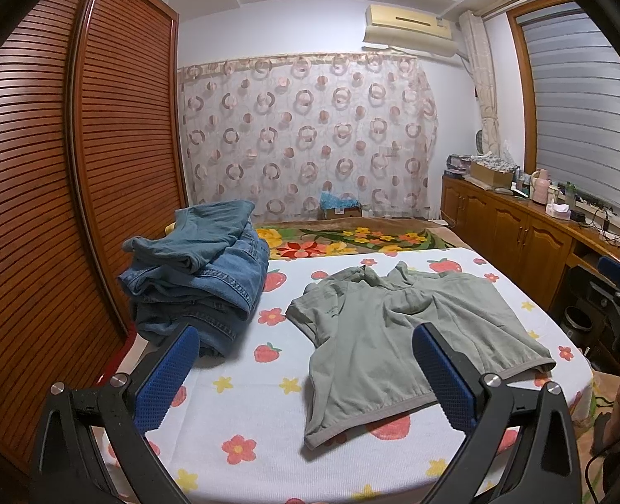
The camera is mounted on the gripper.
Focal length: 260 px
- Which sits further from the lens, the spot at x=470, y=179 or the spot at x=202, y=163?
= spot at x=202, y=163
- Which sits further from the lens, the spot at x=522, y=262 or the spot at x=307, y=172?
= spot at x=307, y=172
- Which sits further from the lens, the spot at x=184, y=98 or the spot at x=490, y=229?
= spot at x=184, y=98
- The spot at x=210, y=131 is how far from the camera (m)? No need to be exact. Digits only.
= 1.9
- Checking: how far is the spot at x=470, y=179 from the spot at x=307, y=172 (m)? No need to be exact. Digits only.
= 1.4
